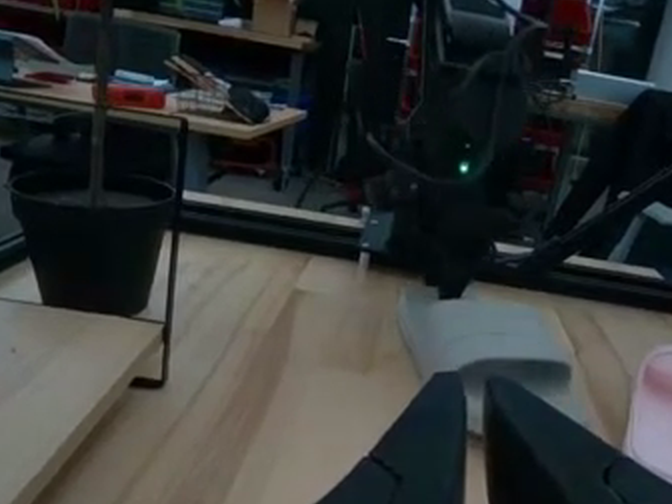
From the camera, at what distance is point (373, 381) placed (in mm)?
512

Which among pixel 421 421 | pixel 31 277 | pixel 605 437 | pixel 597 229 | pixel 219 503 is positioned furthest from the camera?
pixel 597 229

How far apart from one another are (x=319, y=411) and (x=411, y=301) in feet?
0.595

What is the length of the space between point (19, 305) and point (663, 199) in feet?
2.137

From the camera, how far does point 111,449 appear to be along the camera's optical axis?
393 mm

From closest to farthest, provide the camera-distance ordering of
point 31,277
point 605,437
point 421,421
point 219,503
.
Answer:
point 421,421, point 219,503, point 605,437, point 31,277

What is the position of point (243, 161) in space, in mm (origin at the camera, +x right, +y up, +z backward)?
(-539, 537, -4014)

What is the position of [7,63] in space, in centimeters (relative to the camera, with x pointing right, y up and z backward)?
(-98.9, 56.9, -213.5)

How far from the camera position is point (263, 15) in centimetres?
481.7

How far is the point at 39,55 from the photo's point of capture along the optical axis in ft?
7.344

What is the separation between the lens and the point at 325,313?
62.8 cm

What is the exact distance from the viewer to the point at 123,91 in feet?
7.189

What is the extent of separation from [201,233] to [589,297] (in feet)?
1.570

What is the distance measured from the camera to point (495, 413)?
88mm

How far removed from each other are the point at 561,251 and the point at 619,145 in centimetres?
162.6

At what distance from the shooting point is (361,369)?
1.734 feet

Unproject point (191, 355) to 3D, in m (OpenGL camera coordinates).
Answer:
(-0.111, -0.081, -0.516)

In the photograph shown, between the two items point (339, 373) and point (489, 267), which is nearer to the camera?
point (339, 373)

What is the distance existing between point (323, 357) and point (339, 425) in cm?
10.0

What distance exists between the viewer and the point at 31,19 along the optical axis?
327.0 cm

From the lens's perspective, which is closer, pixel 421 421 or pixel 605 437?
pixel 421 421

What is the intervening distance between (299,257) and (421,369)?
10.93 inches

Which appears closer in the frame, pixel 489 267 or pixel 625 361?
pixel 625 361
